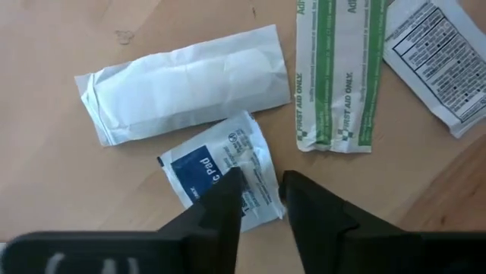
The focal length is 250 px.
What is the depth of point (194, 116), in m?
0.105
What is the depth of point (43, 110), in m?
0.111
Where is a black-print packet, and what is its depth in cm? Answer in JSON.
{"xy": [440, 62], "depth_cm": 9.6}
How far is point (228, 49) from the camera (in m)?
0.101
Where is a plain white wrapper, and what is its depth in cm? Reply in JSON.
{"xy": [186, 82], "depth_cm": 10.3}
